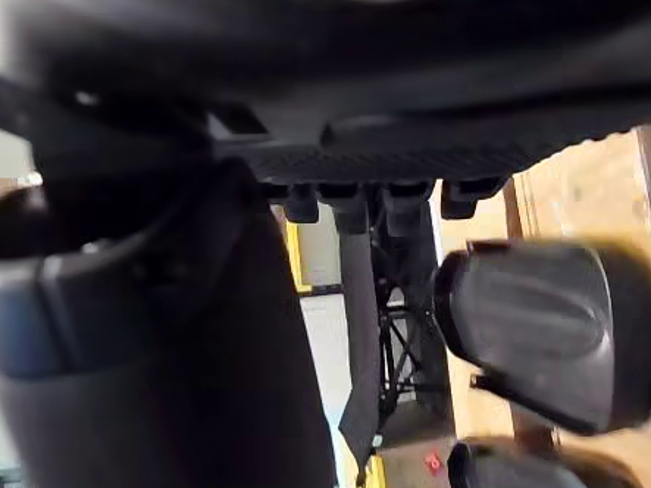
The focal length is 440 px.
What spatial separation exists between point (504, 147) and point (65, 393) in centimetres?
6.8

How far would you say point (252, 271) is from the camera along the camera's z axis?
0.064m

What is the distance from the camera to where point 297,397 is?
70 millimetres

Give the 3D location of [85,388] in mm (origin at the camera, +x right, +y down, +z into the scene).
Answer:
(-26, 16, 47)

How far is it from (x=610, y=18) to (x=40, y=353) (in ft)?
0.234

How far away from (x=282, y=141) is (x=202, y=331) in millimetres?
29

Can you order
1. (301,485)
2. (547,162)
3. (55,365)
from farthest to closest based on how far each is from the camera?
1. (547,162)
2. (301,485)
3. (55,365)

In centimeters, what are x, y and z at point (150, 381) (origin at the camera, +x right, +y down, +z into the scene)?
(-1.9, 1.5, 4.9)

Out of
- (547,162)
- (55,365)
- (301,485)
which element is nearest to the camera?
(55,365)

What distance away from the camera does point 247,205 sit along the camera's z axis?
0.065 metres

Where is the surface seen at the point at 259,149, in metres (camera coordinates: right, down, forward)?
(-0.010, -0.014, 0.069)

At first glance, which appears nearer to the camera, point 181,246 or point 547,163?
point 181,246

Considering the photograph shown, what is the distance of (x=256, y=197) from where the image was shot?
2.66 inches

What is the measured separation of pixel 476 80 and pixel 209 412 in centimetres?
5.2

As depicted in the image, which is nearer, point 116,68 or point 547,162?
point 116,68

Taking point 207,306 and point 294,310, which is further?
point 294,310

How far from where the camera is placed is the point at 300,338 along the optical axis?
0.079 metres

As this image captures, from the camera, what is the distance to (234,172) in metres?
0.062

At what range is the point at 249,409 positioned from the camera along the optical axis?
0.061 meters

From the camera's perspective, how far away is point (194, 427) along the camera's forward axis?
0.171 ft

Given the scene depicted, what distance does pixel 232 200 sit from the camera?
0.061 metres

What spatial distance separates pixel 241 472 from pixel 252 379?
12 millimetres

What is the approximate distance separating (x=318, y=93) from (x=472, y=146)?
0.027 metres
